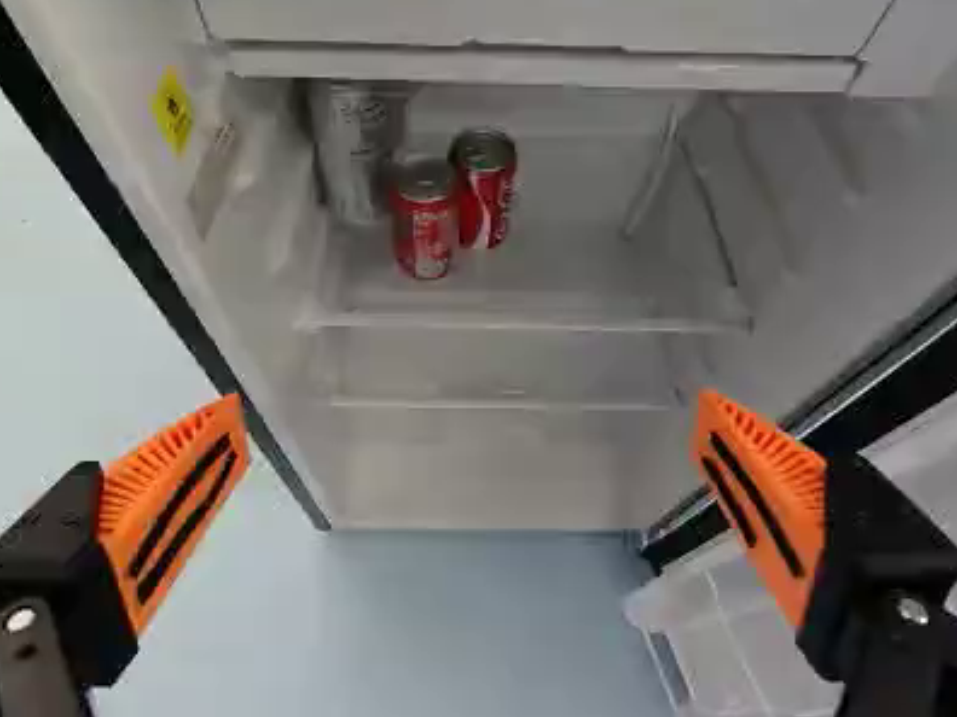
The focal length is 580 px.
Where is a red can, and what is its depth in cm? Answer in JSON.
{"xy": [482, 155], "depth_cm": 47.8}
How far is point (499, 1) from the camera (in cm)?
27.0
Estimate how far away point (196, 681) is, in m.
0.653
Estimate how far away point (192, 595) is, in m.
0.704
